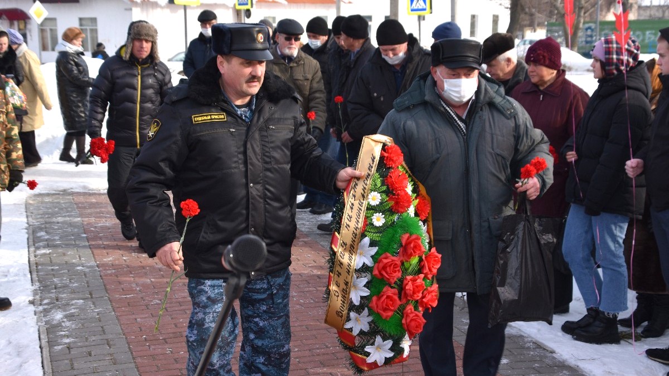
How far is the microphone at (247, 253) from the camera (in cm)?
207.0
